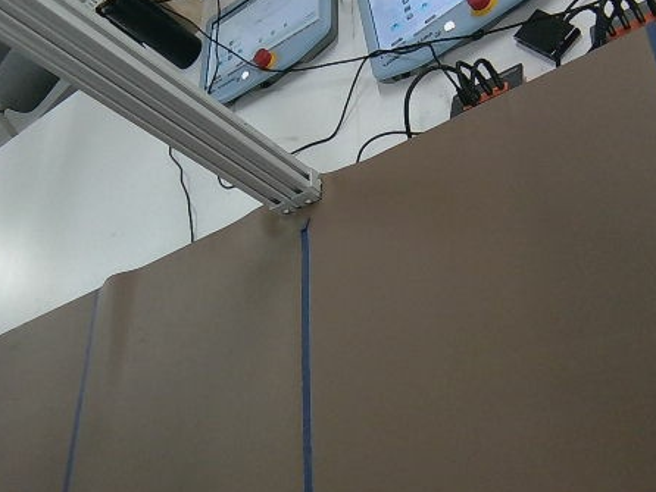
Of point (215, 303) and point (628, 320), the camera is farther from point (215, 303).
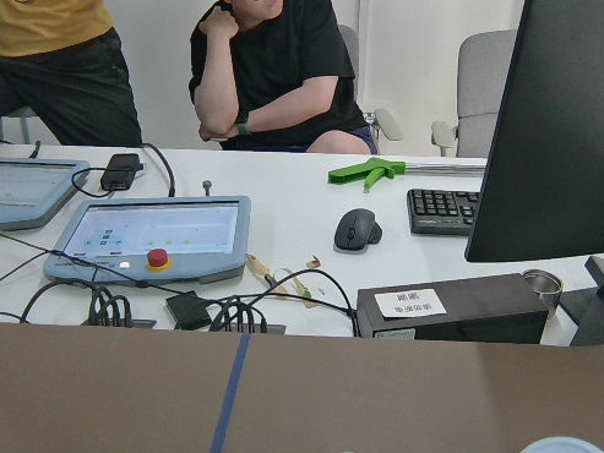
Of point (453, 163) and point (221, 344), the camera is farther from point (453, 163).
